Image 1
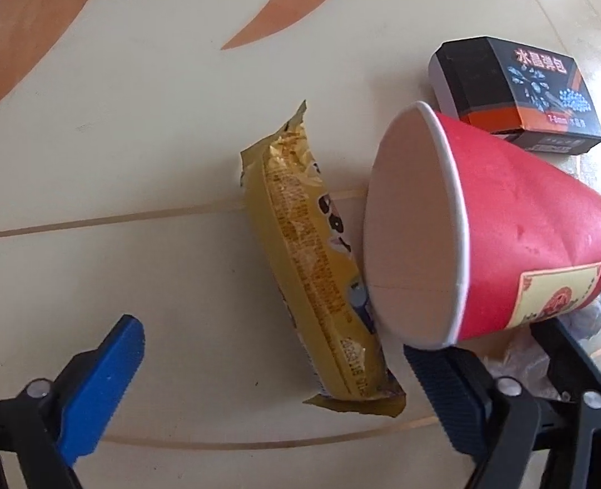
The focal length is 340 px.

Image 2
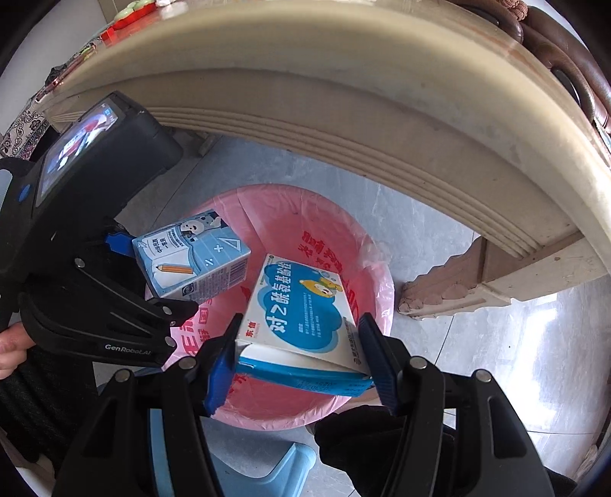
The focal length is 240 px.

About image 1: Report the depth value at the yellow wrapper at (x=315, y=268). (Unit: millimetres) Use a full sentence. Looking through the camera, the yellow wrapper at (x=315, y=268) is about 105 millimetres away.
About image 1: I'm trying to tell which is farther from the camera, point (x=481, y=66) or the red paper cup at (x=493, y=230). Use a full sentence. When point (x=481, y=66) and the red paper cup at (x=493, y=230) are compared by camera distance, the farther is point (x=481, y=66).
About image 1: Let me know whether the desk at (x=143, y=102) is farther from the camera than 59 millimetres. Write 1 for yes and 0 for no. 1
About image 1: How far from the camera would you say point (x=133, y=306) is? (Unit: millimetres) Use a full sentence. Point (x=133, y=306) sits 128 millimetres from the camera.
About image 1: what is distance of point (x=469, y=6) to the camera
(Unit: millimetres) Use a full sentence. The camera's distance to point (x=469, y=6) comes out to 155 millimetres.
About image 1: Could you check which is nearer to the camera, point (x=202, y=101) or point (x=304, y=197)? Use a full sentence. Of point (x=304, y=197) and point (x=202, y=101), the one nearer the lens is point (x=304, y=197).
